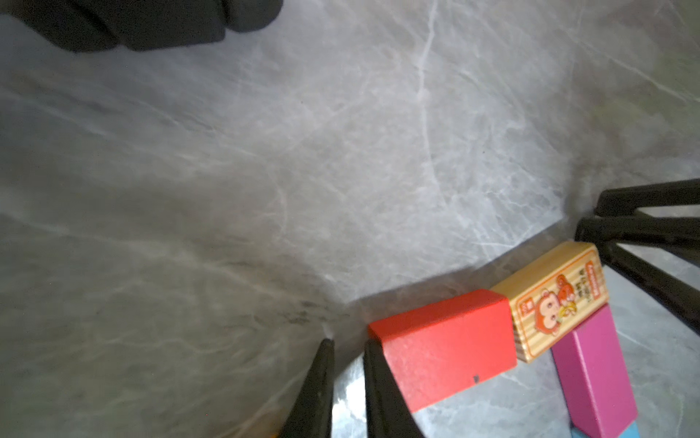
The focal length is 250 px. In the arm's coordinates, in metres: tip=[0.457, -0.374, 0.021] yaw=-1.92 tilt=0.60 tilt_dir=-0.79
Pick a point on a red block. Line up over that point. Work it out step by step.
Red block: at (447, 349)
Going straight down, the gripper lands at: (344, 349)
Error right in the image ~ 0.038 m
Error up in the image ~ 0.001 m
Image right, in the arm's axes = (cos(yaw), sin(yaw)) = (cos(-1.92), sin(-1.92)) = (-0.342, -0.940)
Image up, in the arm's axes = (-sin(yaw), cos(yaw)) = (0.940, -0.342)
Move = error right * image right + error up * image up = 0.038 * (-0.342, -0.940) + 0.001 * (0.940, -0.342) = (-0.012, -0.036) m
Target = tip + move = (0.457, -0.374) + (-0.012, -0.036) = (0.445, -0.410) m
Length of the move = sqrt((-0.012)**2 + (-0.036)**2) = 0.038 m
Lined up before the move (within 0.02 m)? 0.038 >= 0.02, so no
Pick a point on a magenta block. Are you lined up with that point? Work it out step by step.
Magenta block: at (595, 376)
Going straight down, the gripper lands at: (344, 349)
Error right in the image ~ 0.123 m
Error up in the image ~ -0.021 m
Image right, in the arm's axes = (cos(yaw), sin(yaw)) = (cos(-1.92), sin(-1.92)) = (-0.342, -0.940)
Image up, in the arm's axes = (-sin(yaw), cos(yaw)) = (0.940, -0.342)
Move = error right * image right + error up * image up = 0.123 * (-0.342, -0.940) + (-0.021) * (0.940, -0.342) = (-0.062, -0.108) m
Target = tip + move = (0.457, -0.374) + (-0.062, -0.108) = (0.395, -0.482) m
Length of the move = sqrt((-0.062)**2 + (-0.108)**2) = 0.125 m
Lined up (within 0.02 m)? 0.125 >= 0.02, so no
